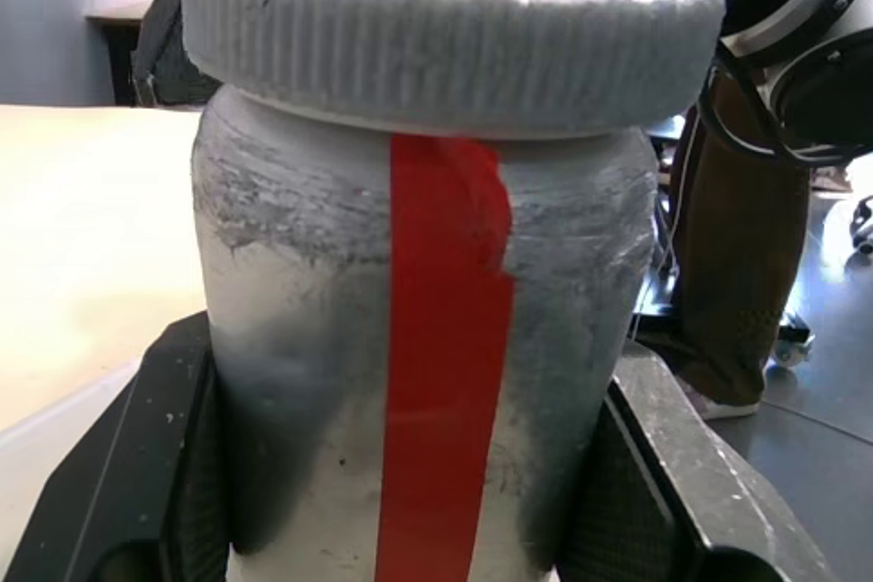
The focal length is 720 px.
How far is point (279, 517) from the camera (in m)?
0.074
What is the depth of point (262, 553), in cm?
7.9
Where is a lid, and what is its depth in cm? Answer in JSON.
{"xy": [431, 33], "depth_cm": 5.3}
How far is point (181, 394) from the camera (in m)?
0.071
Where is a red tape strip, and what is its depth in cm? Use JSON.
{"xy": [450, 308], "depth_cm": 5.9}
